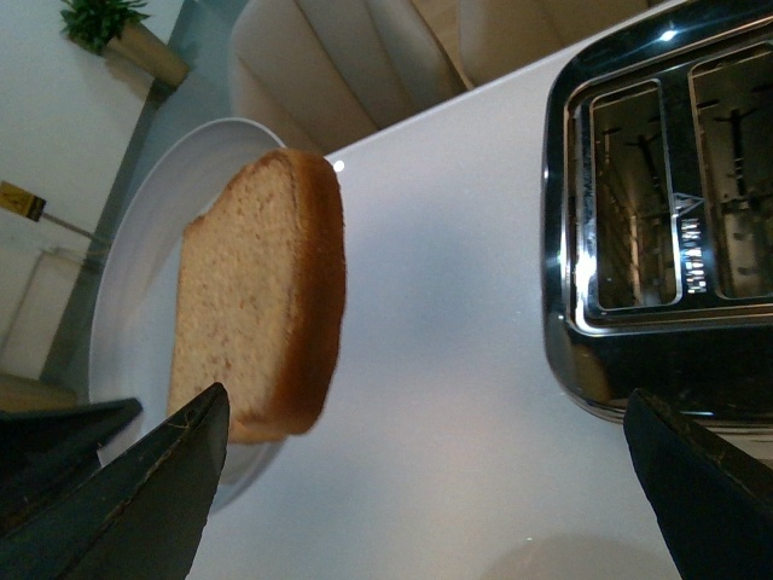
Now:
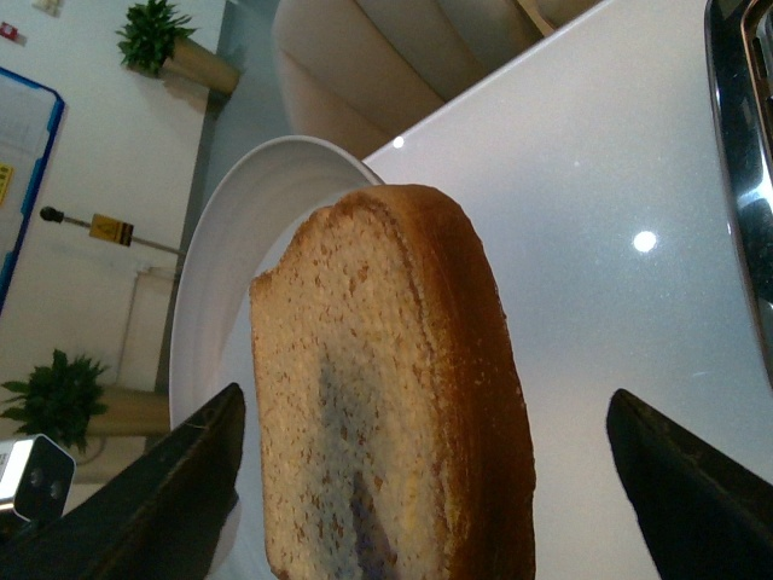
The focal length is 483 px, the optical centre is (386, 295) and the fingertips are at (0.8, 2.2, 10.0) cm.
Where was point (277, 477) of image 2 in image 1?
[184, 366]
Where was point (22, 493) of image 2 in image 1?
out of view
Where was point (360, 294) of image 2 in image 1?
[265, 210]
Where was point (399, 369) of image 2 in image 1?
[279, 246]
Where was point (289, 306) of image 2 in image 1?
[215, 235]
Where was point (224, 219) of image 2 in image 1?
[161, 188]
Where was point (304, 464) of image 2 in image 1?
[210, 341]
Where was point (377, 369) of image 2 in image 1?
[268, 252]
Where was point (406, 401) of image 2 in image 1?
[280, 263]
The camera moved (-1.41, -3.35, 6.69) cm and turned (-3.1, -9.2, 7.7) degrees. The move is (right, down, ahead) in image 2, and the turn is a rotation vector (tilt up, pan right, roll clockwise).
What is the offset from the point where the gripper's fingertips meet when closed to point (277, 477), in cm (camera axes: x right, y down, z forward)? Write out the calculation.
Match in image 1: (184, 366)
Lens distortion: small
Without the rotation = (184, 366) rotated by (3.1, 9.2, -7.7) degrees = (280, 356)
Disparity in y = 356 - 477 = -121 px
Pixels from centre = 356 - 295 = 61 px
Depth = (focal length * move down - pixels from centre * move ahead) / disparity = (483 * (-3.35) - 61 * 6.69) / (-121) = (-1618.05 - 408.09) / (-121) = -2026.14 / (-121) = 16.7 cm
Right of the camera = (x - centre x) * depth / focal length = (277 - 386) * 16.7 / 483 = -3.8 cm
Down from the camera = (y - centre y) * depth / focal length = (477 - 295) * 16.7 / 483 = 6.3 cm
From the fingertips = (right, down, depth) - fingertips = (-3.8, 6.3, 16.7) - (0.8, 2.2, 10.0) = (-4.6, 4.1, 6.7) cm
Is that point where the fingertips would close? no
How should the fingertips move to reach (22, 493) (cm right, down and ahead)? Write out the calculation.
Match in image 1: out of view, so can't triangulate
Depth: about 23.9 cm
Right of the camera: about -18.3 cm
Down from the camera: about 9.9 cm
From the fingertips = (right, down, depth) - fingertips = (-18.3, 9.9, 23.9) - (0.8, 2.2, 10.0) = (-19.1, 7.7, 13.9) cm
Is that point where the fingertips would close? no
